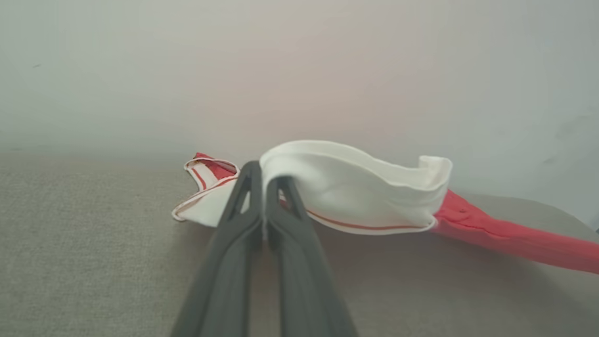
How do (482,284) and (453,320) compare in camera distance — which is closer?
(453,320)

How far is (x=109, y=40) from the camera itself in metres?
0.401

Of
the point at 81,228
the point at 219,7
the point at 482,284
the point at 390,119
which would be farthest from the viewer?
the point at 390,119

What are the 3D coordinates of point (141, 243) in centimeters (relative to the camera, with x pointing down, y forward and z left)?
(6.3, 26.3, 13.2)

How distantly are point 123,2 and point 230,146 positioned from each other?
0.259 m

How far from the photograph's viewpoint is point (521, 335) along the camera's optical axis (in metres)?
0.303

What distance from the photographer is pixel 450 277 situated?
13.54 inches

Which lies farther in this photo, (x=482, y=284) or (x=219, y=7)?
(x=219, y=7)

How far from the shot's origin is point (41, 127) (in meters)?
0.441

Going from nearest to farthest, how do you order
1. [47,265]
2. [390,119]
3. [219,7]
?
1. [47,265]
2. [219,7]
3. [390,119]

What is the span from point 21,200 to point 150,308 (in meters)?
0.163

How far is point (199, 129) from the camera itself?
50.7 cm

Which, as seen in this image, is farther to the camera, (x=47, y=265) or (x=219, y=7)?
(x=219, y=7)

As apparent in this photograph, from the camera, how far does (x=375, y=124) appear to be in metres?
0.592

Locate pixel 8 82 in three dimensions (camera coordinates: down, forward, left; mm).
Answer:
(-117, 396, 398)

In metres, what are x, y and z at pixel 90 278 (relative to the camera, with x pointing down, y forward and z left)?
(0.079, 0.223, 0.150)

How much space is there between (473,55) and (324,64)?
27.8cm

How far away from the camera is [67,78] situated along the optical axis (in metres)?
0.414

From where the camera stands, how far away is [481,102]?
0.632 m

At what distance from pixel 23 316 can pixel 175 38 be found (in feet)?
1.176

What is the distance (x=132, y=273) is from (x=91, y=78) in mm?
324

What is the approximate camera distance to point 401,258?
34.6 cm

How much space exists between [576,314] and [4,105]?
0.757 m
